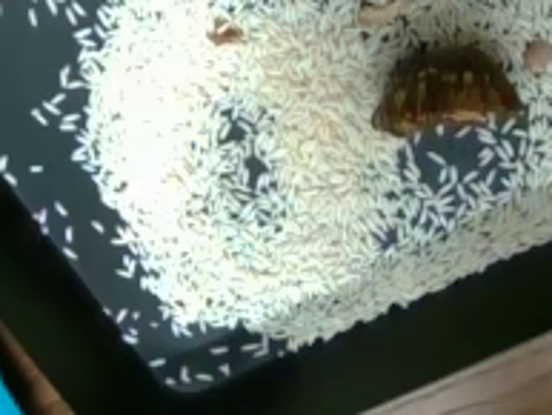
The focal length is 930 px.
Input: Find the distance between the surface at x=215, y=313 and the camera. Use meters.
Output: roughly 0.347 metres
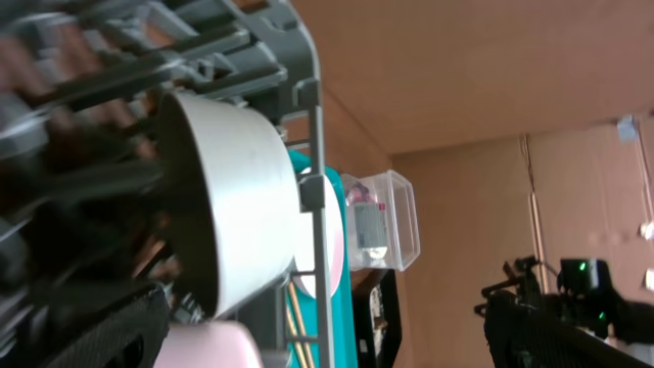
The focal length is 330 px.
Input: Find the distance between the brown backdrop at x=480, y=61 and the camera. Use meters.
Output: roughly 0.573 metres
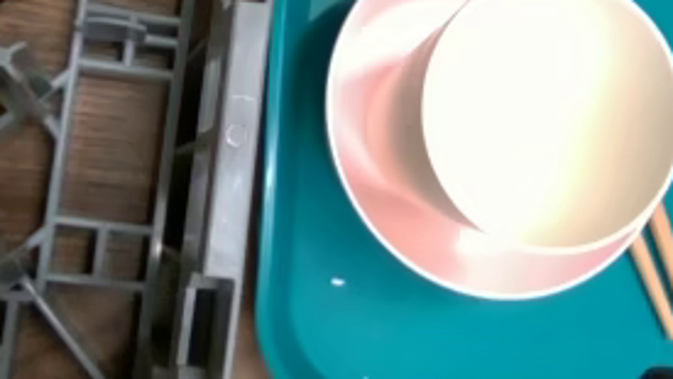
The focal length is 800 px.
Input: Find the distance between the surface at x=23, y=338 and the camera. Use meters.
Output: roughly 0.255 metres
